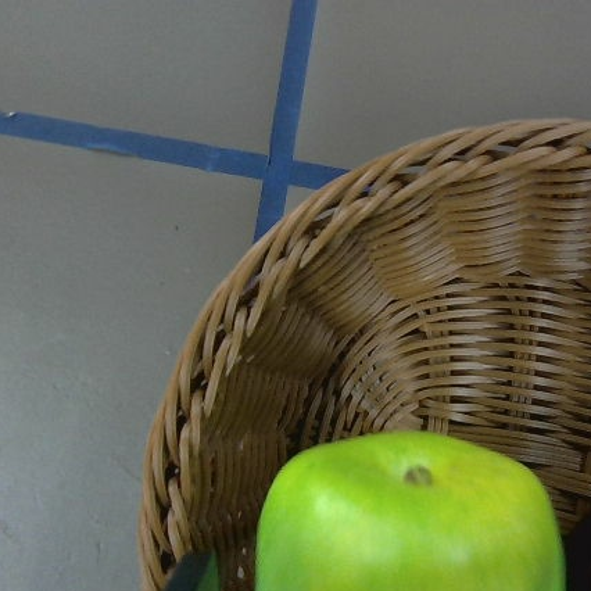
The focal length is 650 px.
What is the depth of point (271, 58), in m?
0.254
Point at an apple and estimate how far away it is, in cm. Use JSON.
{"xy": [411, 547], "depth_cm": 15.7}
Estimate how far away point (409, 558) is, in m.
0.156
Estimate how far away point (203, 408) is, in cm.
18.7
